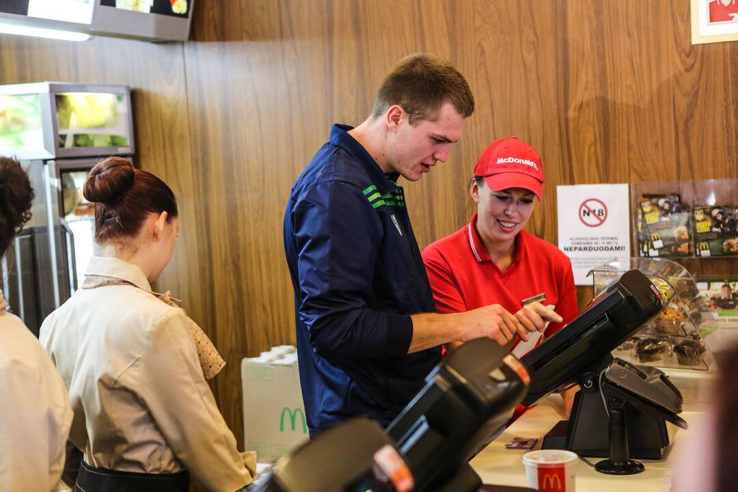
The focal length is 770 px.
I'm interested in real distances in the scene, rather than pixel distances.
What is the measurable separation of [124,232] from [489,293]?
117 centimetres

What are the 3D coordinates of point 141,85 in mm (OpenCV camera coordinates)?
(-1229, -864, 4137)

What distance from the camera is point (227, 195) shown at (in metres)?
4.01

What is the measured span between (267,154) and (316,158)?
6.49 ft

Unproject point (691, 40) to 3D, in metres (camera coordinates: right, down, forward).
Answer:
(1.29, -0.82, 3.07)

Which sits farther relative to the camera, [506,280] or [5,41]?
[5,41]

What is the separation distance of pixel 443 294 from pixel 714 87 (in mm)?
1491

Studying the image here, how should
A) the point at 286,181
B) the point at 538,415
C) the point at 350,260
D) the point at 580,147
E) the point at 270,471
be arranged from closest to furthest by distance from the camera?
the point at 270,471
the point at 350,260
the point at 538,415
the point at 580,147
the point at 286,181

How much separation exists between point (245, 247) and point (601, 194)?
5.94 ft

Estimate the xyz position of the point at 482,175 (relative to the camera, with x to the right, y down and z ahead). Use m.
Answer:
(0.39, -0.24, 2.61)

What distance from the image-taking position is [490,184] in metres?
2.54

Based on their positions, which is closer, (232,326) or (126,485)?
(126,485)

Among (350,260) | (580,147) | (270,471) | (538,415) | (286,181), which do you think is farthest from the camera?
(286,181)

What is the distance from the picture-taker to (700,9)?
3043 mm

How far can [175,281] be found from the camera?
4.18 metres

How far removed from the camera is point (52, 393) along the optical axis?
58.4 inches

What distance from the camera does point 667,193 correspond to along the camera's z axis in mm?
3146

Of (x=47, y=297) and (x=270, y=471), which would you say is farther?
(x=47, y=297)

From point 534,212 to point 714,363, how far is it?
263 cm

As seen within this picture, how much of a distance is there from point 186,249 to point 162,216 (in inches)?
82.2

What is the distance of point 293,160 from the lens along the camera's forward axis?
152 inches

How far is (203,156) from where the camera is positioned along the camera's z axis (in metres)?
4.04

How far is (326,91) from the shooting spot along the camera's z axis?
374 cm
